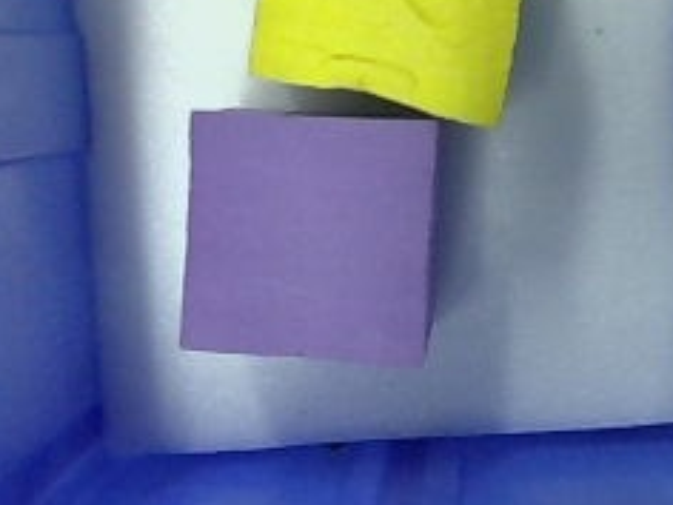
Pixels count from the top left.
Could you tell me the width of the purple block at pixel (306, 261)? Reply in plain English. 58 mm
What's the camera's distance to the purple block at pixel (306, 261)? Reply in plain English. That's 314 mm.
